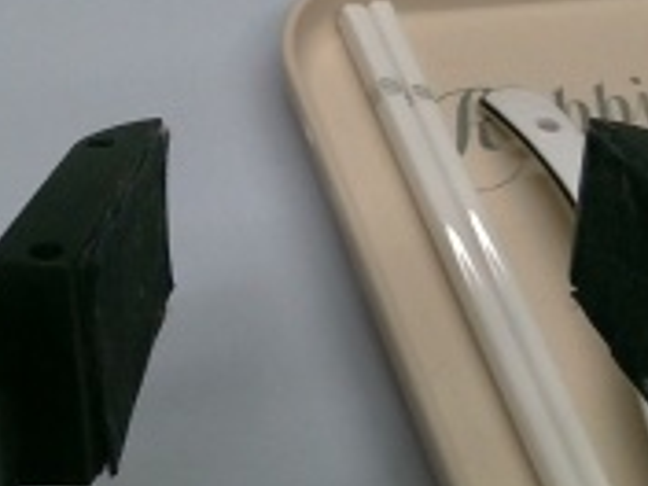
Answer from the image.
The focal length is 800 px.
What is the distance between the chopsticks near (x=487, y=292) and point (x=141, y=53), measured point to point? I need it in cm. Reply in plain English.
The distance separating the chopsticks near (x=487, y=292) and point (x=141, y=53) is roughly 10.2 cm.

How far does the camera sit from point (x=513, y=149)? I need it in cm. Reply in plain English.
The range from the camera to point (x=513, y=149) is 20.0 cm.

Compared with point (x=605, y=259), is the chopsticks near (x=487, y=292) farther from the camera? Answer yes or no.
yes

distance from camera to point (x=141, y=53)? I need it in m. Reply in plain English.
The estimated depth of point (x=141, y=53) from the camera is 0.197 m.

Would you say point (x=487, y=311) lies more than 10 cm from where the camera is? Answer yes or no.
yes

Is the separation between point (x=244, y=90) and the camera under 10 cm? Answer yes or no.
no

